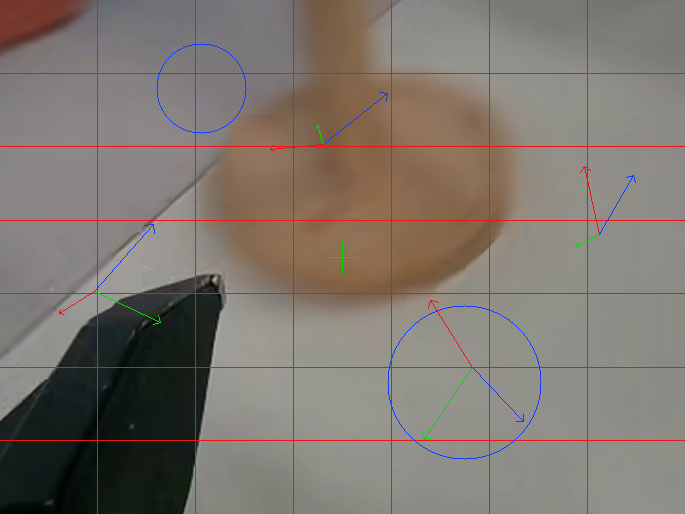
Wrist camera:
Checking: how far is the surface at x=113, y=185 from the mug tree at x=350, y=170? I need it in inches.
Around 4.6 inches.

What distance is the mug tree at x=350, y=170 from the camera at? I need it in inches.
Around 11.9 inches.

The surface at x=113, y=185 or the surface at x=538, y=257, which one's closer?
The surface at x=538, y=257.

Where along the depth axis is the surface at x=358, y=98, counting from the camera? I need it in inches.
Around 10.8 inches.

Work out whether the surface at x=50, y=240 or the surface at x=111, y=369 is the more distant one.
The surface at x=50, y=240.

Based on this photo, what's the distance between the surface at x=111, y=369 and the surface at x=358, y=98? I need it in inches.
Around 8.5 inches.

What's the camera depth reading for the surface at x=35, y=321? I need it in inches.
Around 11.6 inches.

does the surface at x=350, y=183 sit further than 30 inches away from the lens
No.

